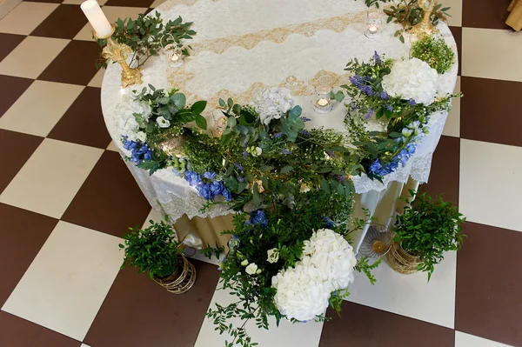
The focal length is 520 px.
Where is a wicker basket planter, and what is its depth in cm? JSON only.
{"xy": [179, 277], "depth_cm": 204.0}
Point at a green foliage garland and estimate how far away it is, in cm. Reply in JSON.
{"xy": [148, 36], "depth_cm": 192.2}
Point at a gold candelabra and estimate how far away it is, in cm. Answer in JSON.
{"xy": [121, 58], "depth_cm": 178.6}
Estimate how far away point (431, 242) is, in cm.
173.6
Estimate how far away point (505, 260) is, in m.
2.058
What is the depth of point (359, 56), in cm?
179.1
